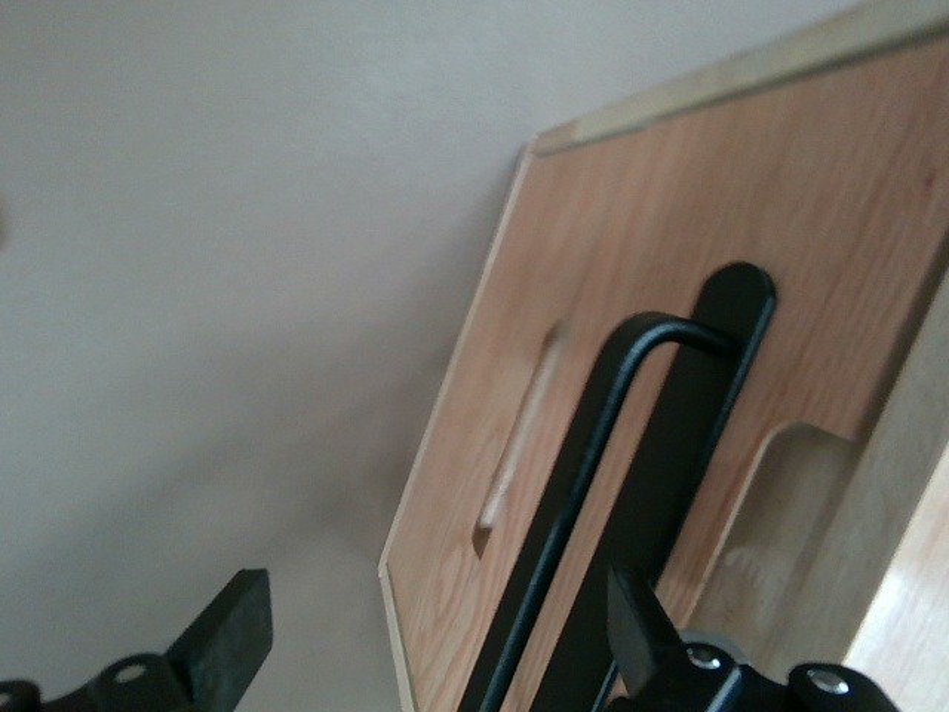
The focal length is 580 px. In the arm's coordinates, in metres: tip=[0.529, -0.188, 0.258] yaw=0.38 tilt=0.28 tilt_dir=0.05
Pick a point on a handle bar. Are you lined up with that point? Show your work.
Handle bar: pixel (573, 497)
Where the gripper would land: (364, 355)
Offset right in the image ≈ 0.041 m
Offset up in the image ≈ 0.011 m (measured parallel to the ground, though from here the point appears below the landing spot)
Image right, in the arm's axes = (cos(yaw), sin(yaw)) = (cos(0.38), sin(0.38)) = (0.929, 0.371)
Image up, in the arm's axes = (-sin(yaw), cos(yaw)) = (-0.371, 0.929)
Move = offset right · image right + offset up · image up = 0.041 · (0.929, 0.371) + 0.011 · (-0.371, 0.929) = (0.034, 0.025) m
New position = tip + move = (0.529, -0.188) + (0.034, 0.025) = (0.563, -0.163) m
Distance to move = √(0.034² + 0.025²) = 0.042 m
Lined up (within 0.02 m)? 0.042 ≥ 0.02, so no
